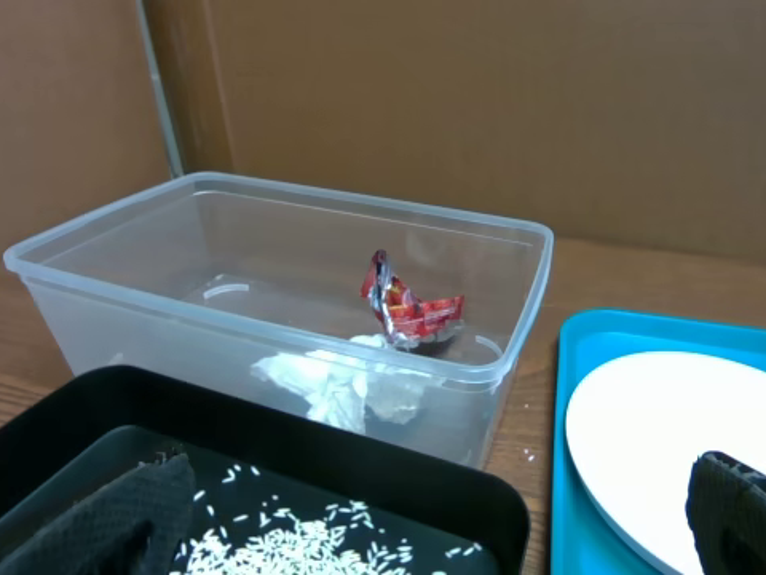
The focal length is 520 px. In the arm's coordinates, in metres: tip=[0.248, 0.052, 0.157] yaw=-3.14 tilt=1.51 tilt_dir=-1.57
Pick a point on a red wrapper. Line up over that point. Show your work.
Red wrapper: pixel (418, 321)
Spot straight below the gripper: below the picture
Error right in the picture ~ -0.011 m
Error up in the picture ~ 0.221 m
Picture right, in the arm's axes = (cos(yaw), sin(yaw)) = (cos(-3.14), sin(-3.14)) = (-1.000, -0.002)
Picture up, in the arm's axes = (-sin(yaw), cos(yaw)) = (0.002, -1.000)
Move = error right * picture right + error up * picture up = -0.011 * (-1.000, -0.002) + 0.221 * (0.002, -1.000) = (0.011, -0.221) m
Goal = tip + move = (0.248, 0.052) + (0.011, -0.221) = (0.259, -0.169) m
Distance to move = sqrt(0.011**2 + (-0.221)**2) = 0.221 m
Lined up already (within 0.02 m)? 0.221 >= 0.02, so no
